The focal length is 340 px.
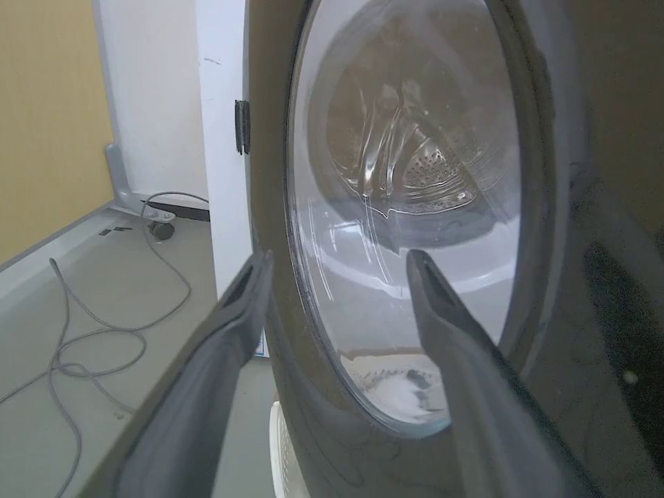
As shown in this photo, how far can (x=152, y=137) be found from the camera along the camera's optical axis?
1023mm

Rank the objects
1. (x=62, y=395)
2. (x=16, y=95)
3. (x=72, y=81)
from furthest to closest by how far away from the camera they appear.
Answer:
(x=72, y=81), (x=16, y=95), (x=62, y=395)

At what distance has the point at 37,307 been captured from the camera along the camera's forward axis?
0.782 metres

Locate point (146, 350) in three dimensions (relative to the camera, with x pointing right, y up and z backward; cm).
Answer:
(-38.2, -20.9, -70.7)

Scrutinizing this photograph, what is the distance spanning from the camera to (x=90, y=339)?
0.719m

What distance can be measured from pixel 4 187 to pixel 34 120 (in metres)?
0.166

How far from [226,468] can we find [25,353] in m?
0.489

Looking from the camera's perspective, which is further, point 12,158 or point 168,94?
point 168,94

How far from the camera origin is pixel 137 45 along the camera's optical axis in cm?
88.7

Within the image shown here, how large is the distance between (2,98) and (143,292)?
50.8cm

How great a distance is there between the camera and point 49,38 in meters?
0.750

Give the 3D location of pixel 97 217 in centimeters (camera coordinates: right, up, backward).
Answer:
(-71.8, 9.6, -104.0)

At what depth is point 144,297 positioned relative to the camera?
0.834 meters

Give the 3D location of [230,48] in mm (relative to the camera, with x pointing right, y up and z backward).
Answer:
(-118, 233, -386)

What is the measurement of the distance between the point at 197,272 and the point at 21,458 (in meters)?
0.500

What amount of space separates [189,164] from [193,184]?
6.6 cm

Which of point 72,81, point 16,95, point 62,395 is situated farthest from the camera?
point 72,81

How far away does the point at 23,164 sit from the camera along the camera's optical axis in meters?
0.770

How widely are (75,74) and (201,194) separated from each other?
437 millimetres

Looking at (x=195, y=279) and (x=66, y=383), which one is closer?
(x=66, y=383)

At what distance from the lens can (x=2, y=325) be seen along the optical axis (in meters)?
0.728

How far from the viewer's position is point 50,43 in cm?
75.5
